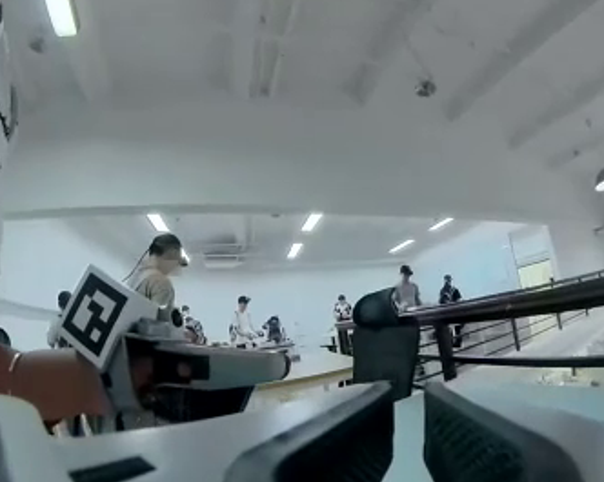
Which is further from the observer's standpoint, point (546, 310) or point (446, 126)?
point (446, 126)

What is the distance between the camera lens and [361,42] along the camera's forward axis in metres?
2.410

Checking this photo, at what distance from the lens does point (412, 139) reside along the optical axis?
3.204 meters

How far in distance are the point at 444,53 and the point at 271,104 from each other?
78.20 inches

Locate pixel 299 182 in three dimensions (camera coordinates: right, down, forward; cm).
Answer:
(-4.0, -57.6, 280.0)

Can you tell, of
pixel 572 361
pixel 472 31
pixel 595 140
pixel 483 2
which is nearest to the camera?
pixel 572 361

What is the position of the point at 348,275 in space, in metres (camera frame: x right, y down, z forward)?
(0.901, 0.697, 5.477)

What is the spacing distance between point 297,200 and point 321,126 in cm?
91.9

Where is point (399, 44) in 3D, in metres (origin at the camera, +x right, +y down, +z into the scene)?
(0.796, -1.942, 2.240)

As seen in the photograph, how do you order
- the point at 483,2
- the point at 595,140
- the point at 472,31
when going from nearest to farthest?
1. the point at 483,2
2. the point at 472,31
3. the point at 595,140

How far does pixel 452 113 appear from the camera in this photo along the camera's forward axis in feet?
10.553

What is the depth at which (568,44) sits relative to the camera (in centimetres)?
172.9

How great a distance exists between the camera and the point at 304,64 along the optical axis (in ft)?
8.850

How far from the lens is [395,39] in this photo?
2.244 meters

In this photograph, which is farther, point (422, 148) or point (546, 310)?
point (422, 148)

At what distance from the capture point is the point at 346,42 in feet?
7.959

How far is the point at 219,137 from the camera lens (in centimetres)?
272.8

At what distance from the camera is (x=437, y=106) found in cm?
324.4

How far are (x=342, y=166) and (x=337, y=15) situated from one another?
4.906 feet

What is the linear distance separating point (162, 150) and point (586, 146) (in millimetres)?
6248

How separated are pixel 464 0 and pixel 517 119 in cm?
231.1

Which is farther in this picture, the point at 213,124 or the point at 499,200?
the point at 499,200

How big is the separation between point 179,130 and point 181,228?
321.6cm
